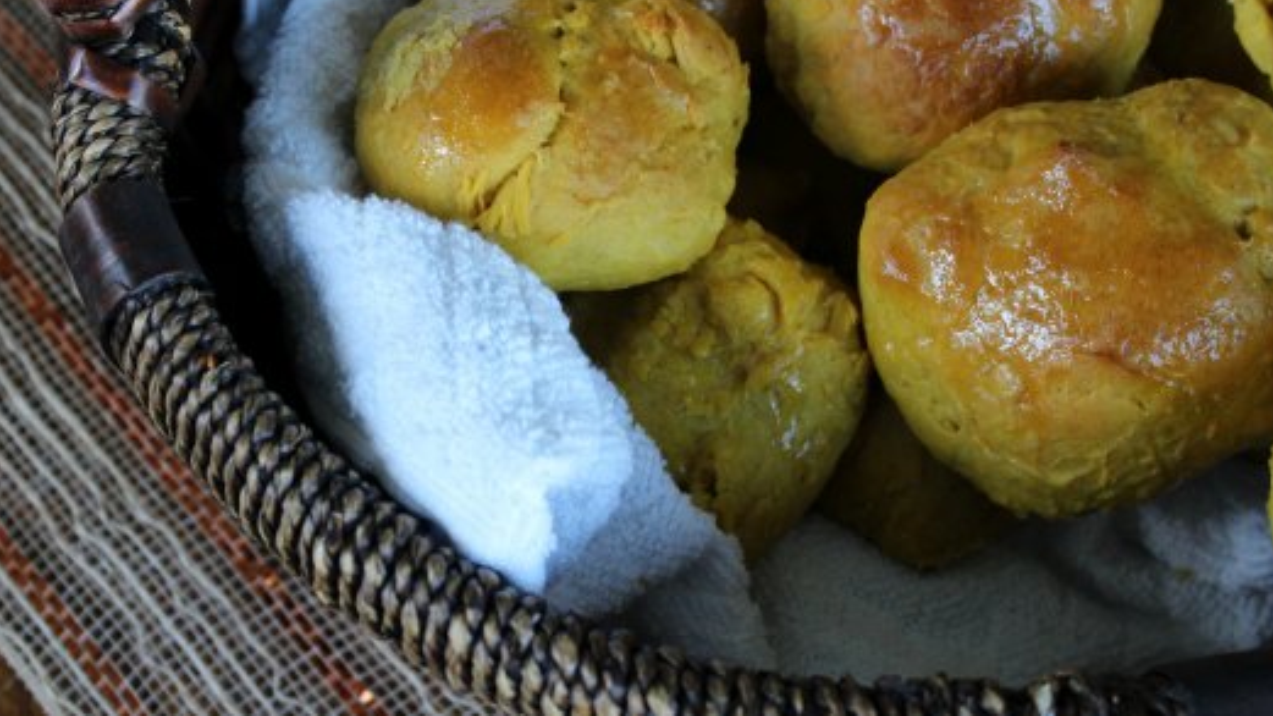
how far apart the cracked top of roll at pixel 558,116 and the golden glazed roll at pixel 1103,292 Answer: 8.8 cm
